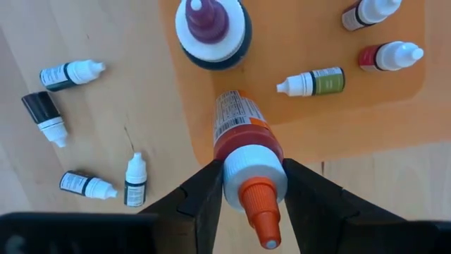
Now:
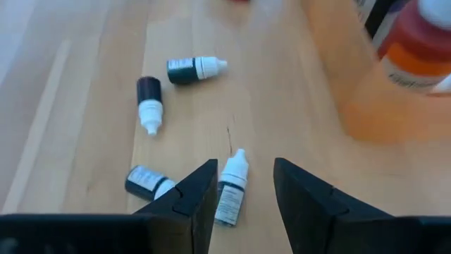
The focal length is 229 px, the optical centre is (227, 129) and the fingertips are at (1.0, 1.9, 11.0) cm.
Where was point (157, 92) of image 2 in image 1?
[49, 108]
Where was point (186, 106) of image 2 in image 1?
[82, 105]
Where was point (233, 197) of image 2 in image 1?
[136, 192]
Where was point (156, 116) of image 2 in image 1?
[58, 133]
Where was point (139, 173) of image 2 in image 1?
[67, 182]
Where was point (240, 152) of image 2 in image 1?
[137, 155]
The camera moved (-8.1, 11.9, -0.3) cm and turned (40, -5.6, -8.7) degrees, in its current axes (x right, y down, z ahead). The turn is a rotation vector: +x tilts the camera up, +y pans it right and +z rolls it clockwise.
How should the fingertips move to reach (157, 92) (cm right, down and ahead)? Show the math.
Same point in image 1: (49, 108)
Lens distortion: small
Without the rotation = (49, 108) rotated by (-40, 5.6, 8.7) degrees = (52, 251)
Disparity in y = 251 − 92 = 159 px
Pixels from centre = 251 − 129 = 122 px
Depth = (focal length × move down − pixels from centre × move ahead) ÷ disparity = (229 × 11.9 − 122 × (-0.3)) ÷ 159 = (2725.1 − (-36.6)) ÷ 159 = 2761.7 ÷ 159 = 17.4 cm
Right of the camera = (x − centre x) × depth ÷ focal length = (157 − 227) × 17.4 ÷ 229 = -5.3 cm
Down from the camera = (y − centre y) × depth ÷ focal length = (92 − 129) × 17.4 ÷ 229 = -2.8 cm
From the fingertips = (right, down, depth) − fingertips = (-5.3, -2.8, 17.4) − (1.0, 1.9, 11.0) = (-6.3, -4.7, 6.4) cm
Is that point where the fingertips would close? no
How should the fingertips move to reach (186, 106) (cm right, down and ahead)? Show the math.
Same point in image 1: (82, 105)
Lens distortion: small
Without the rotation = (82, 105) rotated by (-40, 5.6, 8.7) degrees = (86, 254)
Disparity in y = 254 − 106 = 148 px
Pixels from centre = 254 − 129 = 125 px
Depth = (focal length × move down − pixels from centre × move ahead) ÷ disparity = (229 × 11.9 − 125 × (-0.3)) ÷ 148 = (2725.1 − (-37.5)) ÷ 148 = 2762.6 ÷ 148 = 18.7 cm
Right of the camera = (x − centre x) × depth ÷ focal length = (186 − 227) × 18.7 ÷ 229 = -3.3 cm
Down from the camera = (y − centre y) × depth ÷ focal length = (106 − 129) × 18.7 ÷ 229 = -1.9 cm
From the fingertips = (right, down, depth) − fingertips = (-3.3, -1.9, 18.7) − (1.0, 1.9, 11.0) = (-4.3, -3.8, 7.7) cm
Is that point where the fingertips would close? no
